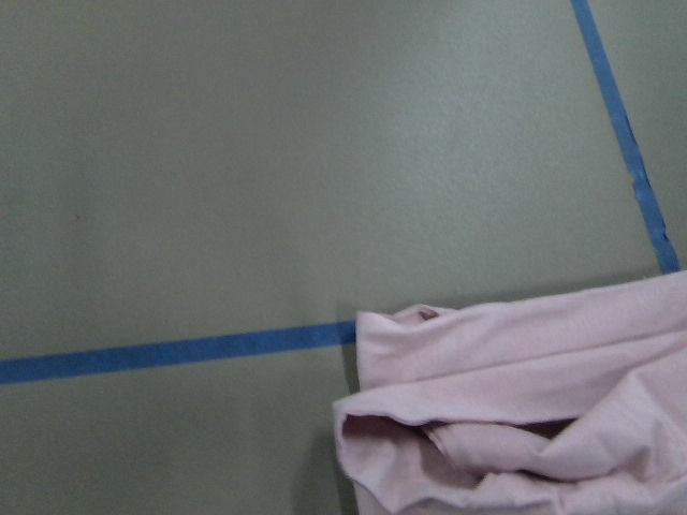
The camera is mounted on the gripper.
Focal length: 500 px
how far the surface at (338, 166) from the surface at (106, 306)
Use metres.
0.113 meters
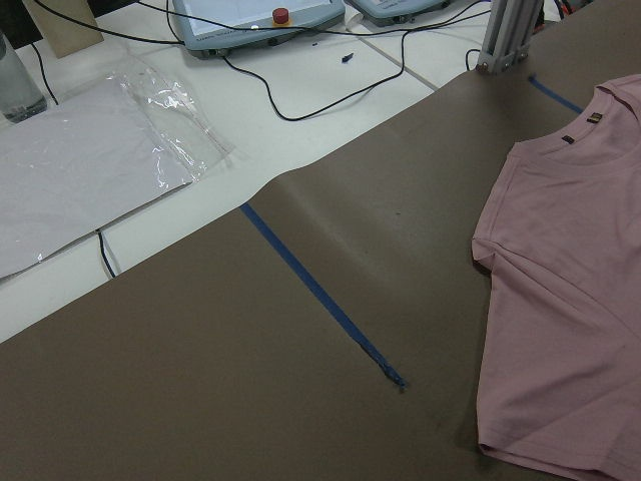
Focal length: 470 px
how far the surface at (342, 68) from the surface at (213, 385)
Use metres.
0.605 meters
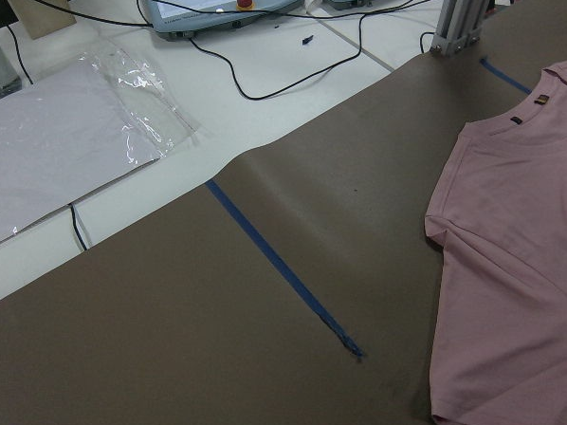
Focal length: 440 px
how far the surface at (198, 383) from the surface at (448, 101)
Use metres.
0.442 meters
